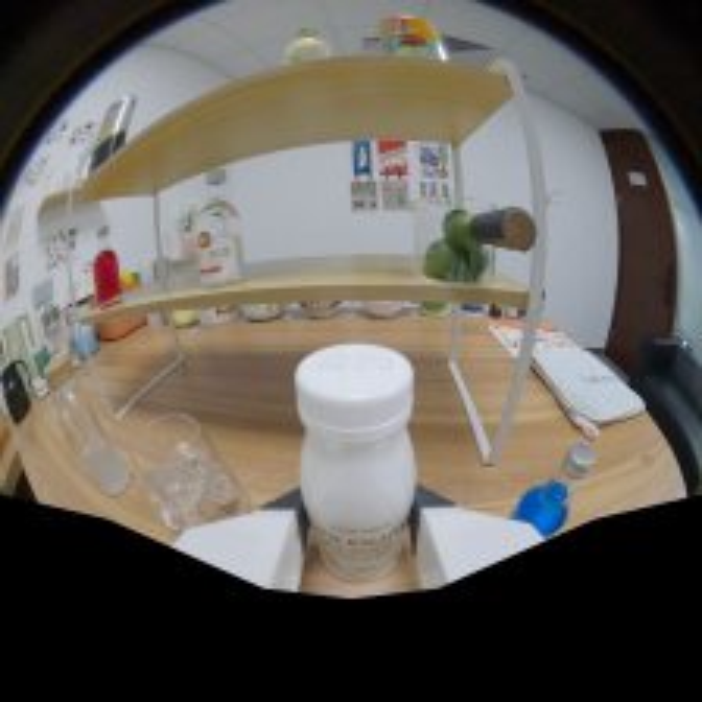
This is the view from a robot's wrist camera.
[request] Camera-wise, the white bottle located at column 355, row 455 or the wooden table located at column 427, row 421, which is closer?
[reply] I'd say the white bottle.
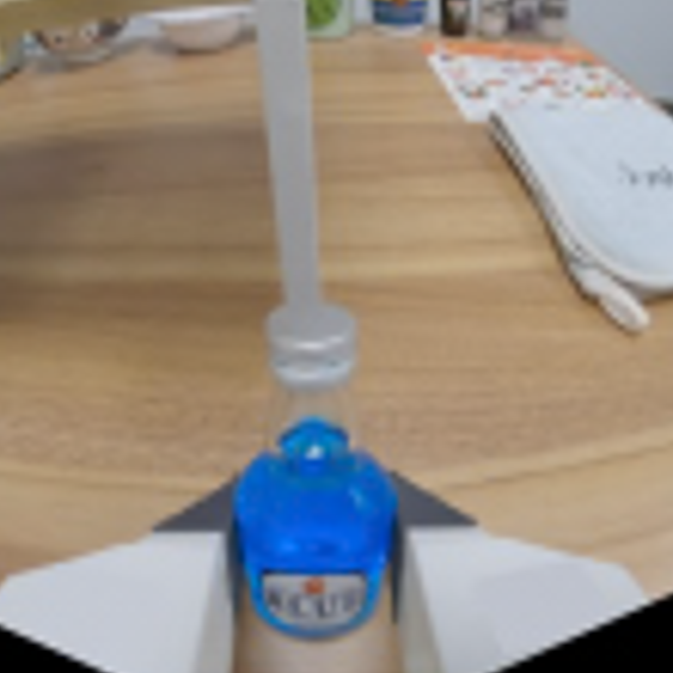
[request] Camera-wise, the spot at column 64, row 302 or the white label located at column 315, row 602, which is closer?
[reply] I'd say the white label located at column 315, row 602.
